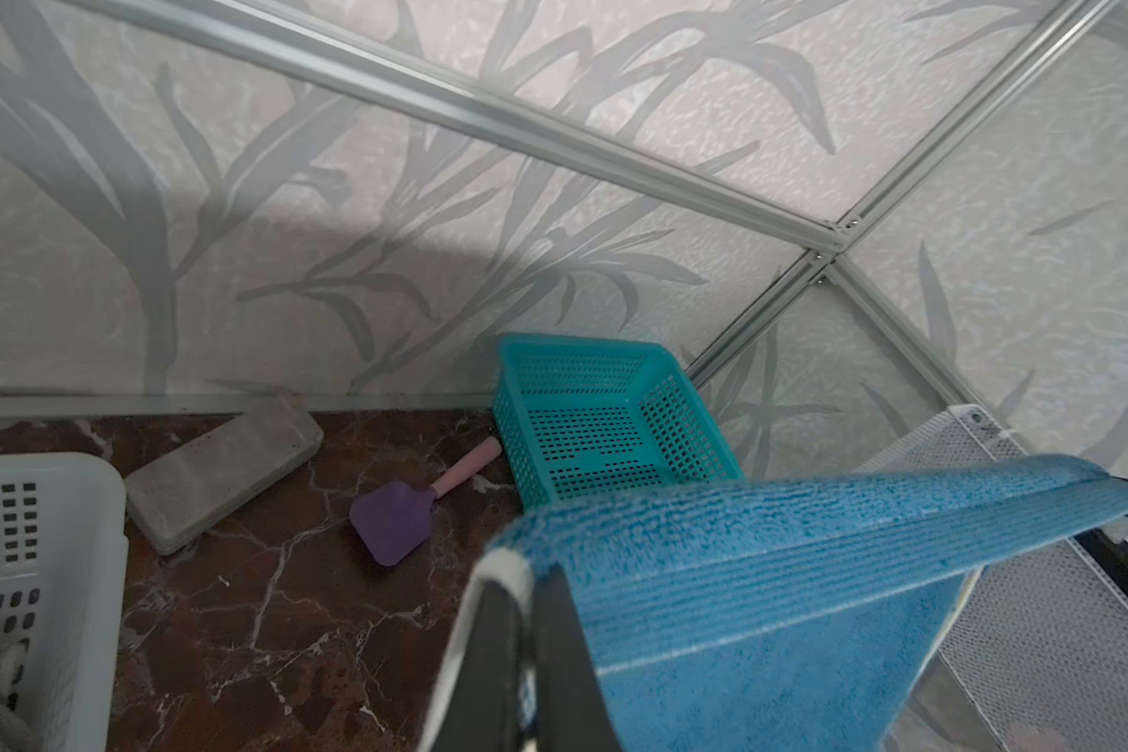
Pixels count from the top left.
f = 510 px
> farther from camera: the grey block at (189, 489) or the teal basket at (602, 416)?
The teal basket.
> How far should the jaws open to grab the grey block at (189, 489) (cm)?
7.2 centimetres.
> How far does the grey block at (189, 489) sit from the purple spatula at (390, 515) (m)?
0.186 metres.
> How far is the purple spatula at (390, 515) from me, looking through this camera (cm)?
53.7 centimetres.
